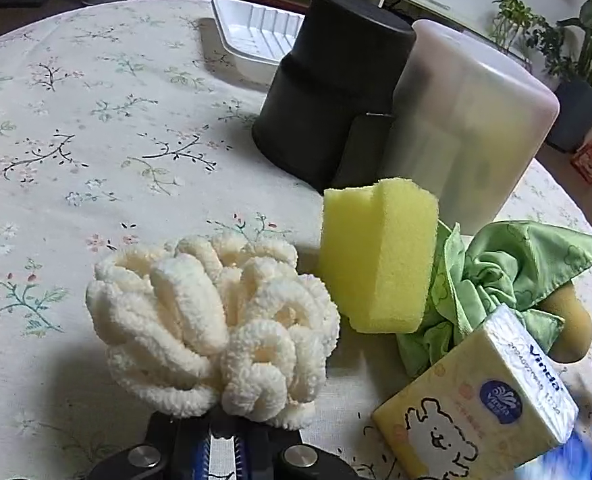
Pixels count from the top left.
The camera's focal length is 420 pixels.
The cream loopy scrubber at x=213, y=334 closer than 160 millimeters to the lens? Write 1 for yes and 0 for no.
1
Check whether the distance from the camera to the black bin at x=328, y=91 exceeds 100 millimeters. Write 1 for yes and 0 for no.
1
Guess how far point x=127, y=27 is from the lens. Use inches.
approx. 14.4 inches
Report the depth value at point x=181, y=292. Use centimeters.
approx. 8.5 centimeters
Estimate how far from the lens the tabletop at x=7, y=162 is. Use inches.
approx. 7.6 inches
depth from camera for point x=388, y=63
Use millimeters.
approx. 227 millimeters
